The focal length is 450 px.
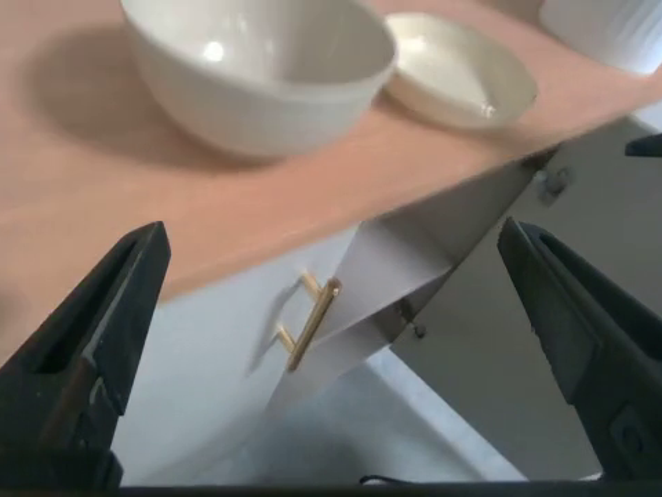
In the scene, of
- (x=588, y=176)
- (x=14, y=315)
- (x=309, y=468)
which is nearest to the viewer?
(x=14, y=315)

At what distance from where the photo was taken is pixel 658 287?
0.554 metres

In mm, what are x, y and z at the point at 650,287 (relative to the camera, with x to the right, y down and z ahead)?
(386, 48, 560)

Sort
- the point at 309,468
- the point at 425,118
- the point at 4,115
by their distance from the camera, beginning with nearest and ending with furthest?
1. the point at 4,115
2. the point at 425,118
3. the point at 309,468

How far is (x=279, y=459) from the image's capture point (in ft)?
2.604

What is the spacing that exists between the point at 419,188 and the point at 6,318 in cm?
21.5

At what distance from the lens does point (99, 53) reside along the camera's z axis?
10.67 inches

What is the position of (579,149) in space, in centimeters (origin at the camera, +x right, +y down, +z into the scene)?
(29.9, -11.9, 55.7)

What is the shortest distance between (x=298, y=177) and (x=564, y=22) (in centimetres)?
47.3

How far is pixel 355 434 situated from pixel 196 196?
0.778 m

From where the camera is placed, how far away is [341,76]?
0.287 metres

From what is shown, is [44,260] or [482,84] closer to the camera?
[44,260]

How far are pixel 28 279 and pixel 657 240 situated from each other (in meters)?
0.614

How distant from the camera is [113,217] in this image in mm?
189

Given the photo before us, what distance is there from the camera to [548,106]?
414 millimetres

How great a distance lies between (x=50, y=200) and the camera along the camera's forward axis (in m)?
0.184

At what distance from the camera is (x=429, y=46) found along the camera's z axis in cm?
41.1

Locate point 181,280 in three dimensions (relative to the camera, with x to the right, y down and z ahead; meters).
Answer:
(-0.061, 0.013, 0.181)

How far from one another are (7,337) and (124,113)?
0.141 m

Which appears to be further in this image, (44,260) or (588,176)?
(588,176)

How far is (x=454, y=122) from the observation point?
0.332m

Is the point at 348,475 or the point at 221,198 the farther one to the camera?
the point at 348,475

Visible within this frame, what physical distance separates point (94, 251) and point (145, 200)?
0.036 meters
